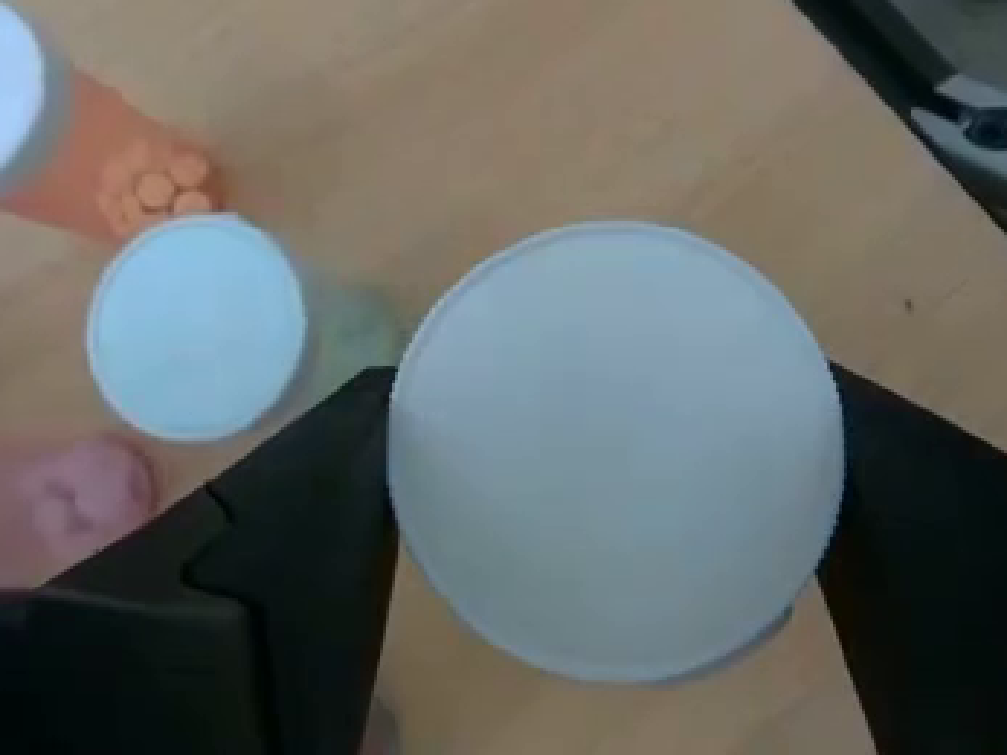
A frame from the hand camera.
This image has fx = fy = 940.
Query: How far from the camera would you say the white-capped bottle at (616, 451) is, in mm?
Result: 87 millimeters.
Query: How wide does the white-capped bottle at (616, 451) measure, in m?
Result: 0.043 meters.
